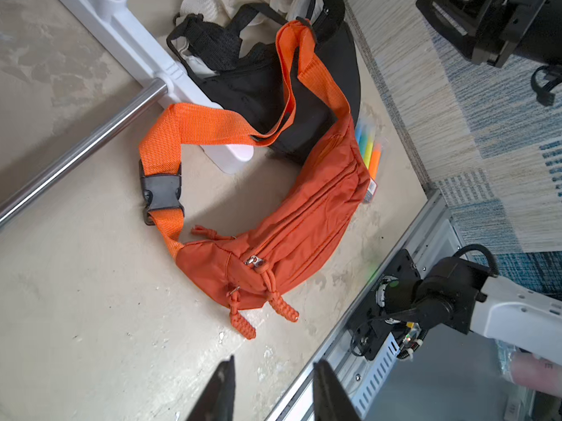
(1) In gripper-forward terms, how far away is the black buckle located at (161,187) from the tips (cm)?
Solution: Roughly 21.1 cm ahead of the tips.
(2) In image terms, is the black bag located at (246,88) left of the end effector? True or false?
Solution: true
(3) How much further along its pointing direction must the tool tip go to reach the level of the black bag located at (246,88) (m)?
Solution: 0.303 m from the fingertips.
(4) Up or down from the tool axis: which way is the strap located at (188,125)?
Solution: In the gripper's frame, the vertical direction toward the strap located at (188,125) is up.
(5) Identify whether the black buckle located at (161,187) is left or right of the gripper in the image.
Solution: I'd say left.
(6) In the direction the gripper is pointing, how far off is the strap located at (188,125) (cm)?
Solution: It's 23.5 cm.
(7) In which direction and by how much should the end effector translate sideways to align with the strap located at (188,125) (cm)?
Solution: 9.1 cm left to line up with the strap located at (188,125).
